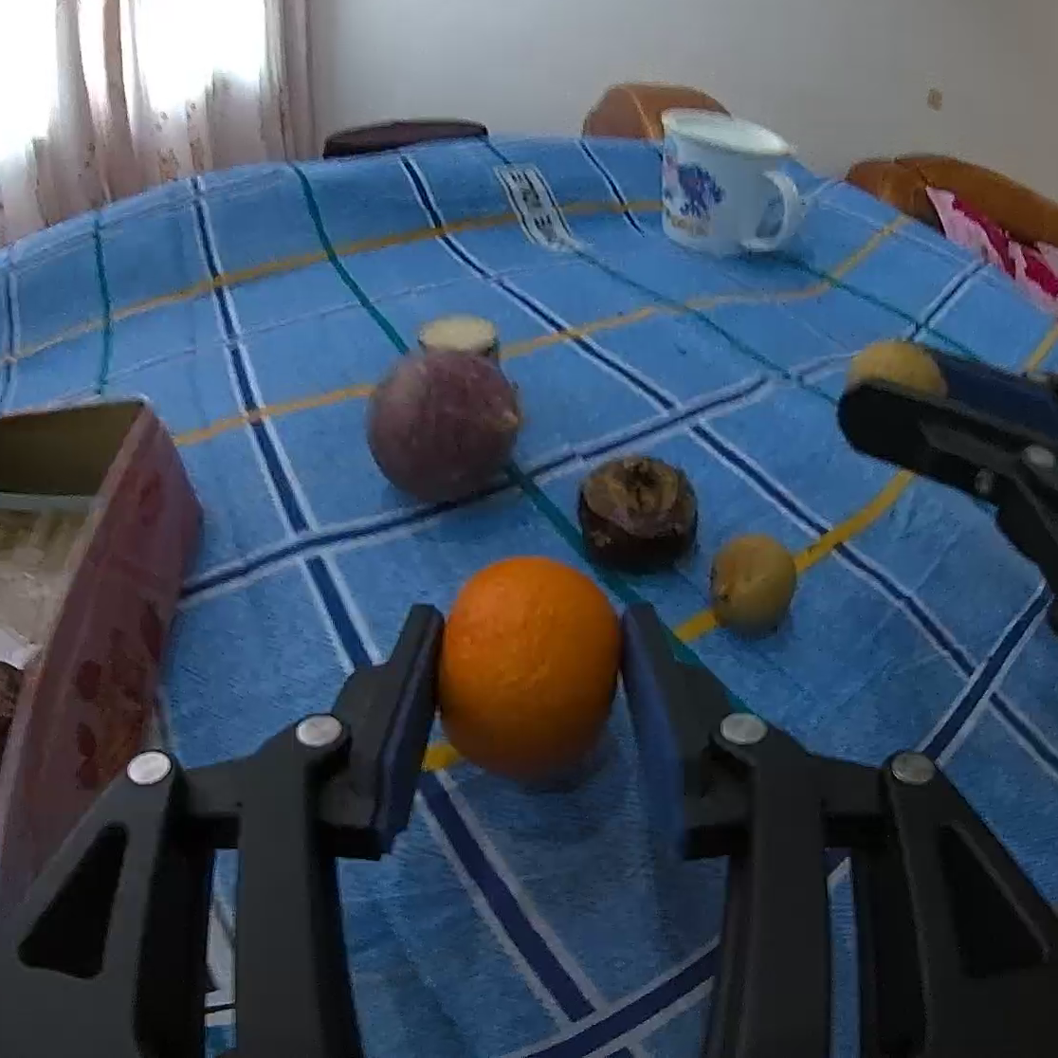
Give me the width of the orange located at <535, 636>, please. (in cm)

Roughly 3 cm

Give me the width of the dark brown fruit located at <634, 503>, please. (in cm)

Roughly 4 cm

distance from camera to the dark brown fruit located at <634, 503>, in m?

Roughly 0.17 m

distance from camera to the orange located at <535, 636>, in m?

Roughly 0.10 m

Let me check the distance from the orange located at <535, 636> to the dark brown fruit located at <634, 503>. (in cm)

Roughly 8 cm

